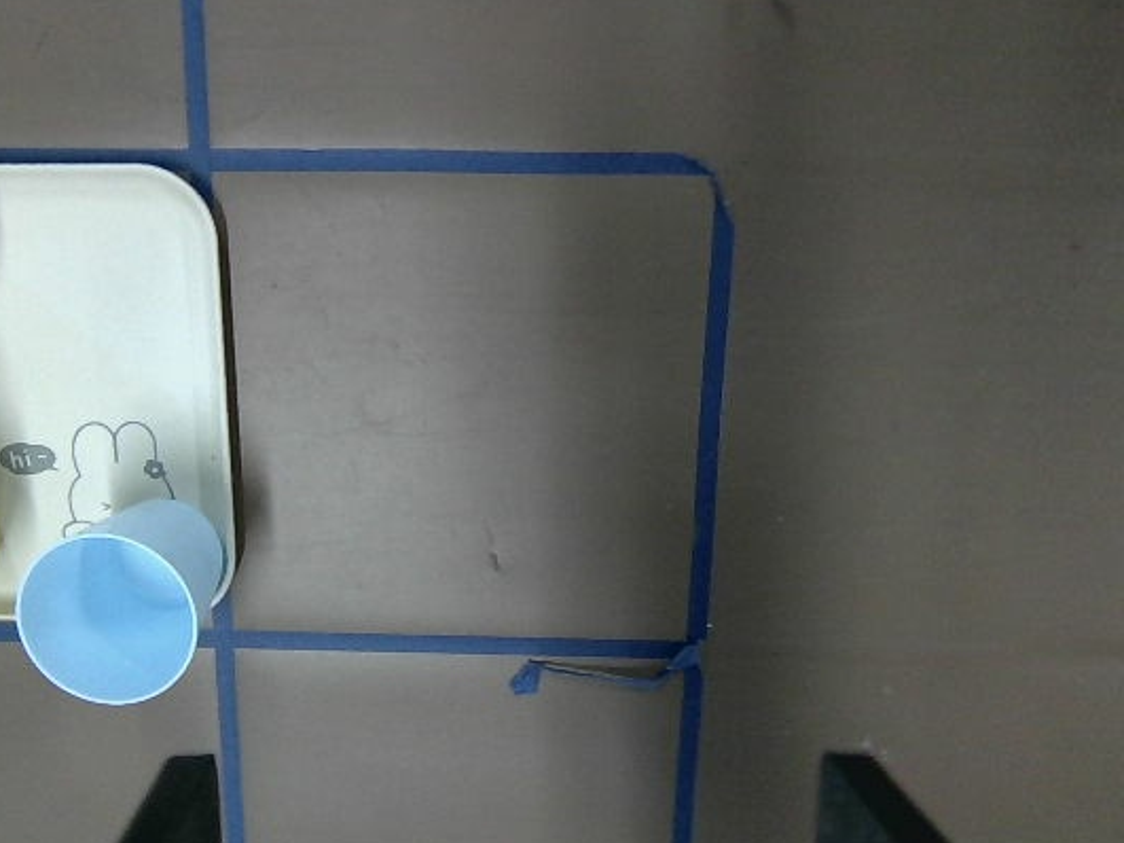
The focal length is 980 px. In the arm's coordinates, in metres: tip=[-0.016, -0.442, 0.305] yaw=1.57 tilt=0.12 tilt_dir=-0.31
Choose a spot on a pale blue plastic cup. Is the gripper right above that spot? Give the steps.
Pale blue plastic cup: at (115, 600)
Where the gripper would land: (502, 394)
Error right in the picture ≈ -0.180 m
Error up in the picture ≈ -0.089 m
Picture right, in the arm's axes = (cos(yaw), sin(yaw)) = (cos(1.57), sin(1.57)) = (0.001, 1.000)
Picture up, in the arm's axes = (-sin(yaw), cos(yaw)) = (-1.000, 0.001)
Move = error right × picture right + error up × picture up = -0.180 × (0.001, 1.000) + (-0.089) × (-1.000, 0.001) = (0.089, -0.180) m
Target = tip + move = (-0.016, -0.442) + (0.089, -0.180) = (0.073, -0.622) m
Length of the move = √(0.089² + (-0.180)²) = 0.201 m
Lined up (within 0.02 m)? 0.201 ≥ 0.02, so no
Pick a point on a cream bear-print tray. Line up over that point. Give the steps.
Cream bear-print tray: at (62, 388)
Where the gripper would land: (502, 394)
Error right in the picture ≈ -0.210 m
Error up in the picture ≈ 0.005 m
Picture right, in the arm's axes = (cos(yaw), sin(yaw)) = (cos(1.57), sin(1.57)) = (0.001, 1.000)
Picture up, in the arm's axes = (-sin(yaw), cos(yaw)) = (-1.000, 0.001)
Move = error right × picture right + error up × picture up = -0.210 × (0.001, 1.000) + 0.005 × (-1.000, 0.001) = (-0.005, -0.210) m
Target = tip + move = (-0.016, -0.442) + (-0.005, -0.210) = (-0.021, -0.652) m
Length of the move = √((-0.005)² + (-0.210)²) = 0.210 m
Lined up to begin with (within 0.02 m)? 0.210 ≥ 0.02, so no
